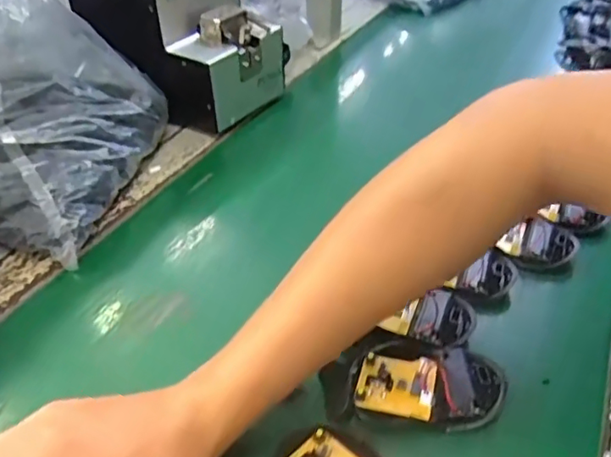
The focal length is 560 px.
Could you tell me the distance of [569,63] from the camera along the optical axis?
0.81 m

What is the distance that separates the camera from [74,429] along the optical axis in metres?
0.26

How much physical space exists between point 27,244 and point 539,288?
402mm

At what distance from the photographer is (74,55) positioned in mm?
512

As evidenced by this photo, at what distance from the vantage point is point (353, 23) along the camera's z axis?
3.365ft

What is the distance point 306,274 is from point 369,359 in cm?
10.1

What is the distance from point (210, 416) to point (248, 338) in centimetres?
4.3

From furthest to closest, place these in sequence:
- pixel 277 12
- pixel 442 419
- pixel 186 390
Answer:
pixel 277 12, pixel 442 419, pixel 186 390

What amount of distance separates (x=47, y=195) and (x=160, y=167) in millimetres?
132

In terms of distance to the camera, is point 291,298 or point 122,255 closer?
point 291,298

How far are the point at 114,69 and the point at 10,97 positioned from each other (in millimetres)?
104

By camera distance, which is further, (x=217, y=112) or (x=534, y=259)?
(x=217, y=112)

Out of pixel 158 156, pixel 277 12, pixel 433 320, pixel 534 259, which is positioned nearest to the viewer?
pixel 433 320

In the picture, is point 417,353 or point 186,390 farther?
point 417,353

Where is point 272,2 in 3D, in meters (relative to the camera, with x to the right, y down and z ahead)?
(-0.046, -0.325, 0.841)

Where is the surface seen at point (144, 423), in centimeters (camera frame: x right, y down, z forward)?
(-7.8, 9.5, 27.0)

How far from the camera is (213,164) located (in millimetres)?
602

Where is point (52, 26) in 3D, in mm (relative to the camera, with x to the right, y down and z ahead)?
(-207, -165, 489)

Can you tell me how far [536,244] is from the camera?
442mm

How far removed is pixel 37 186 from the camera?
453mm

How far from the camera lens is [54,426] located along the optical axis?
0.868 feet

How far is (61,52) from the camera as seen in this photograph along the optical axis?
50.6 centimetres

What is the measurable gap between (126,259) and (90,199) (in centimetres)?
8.0
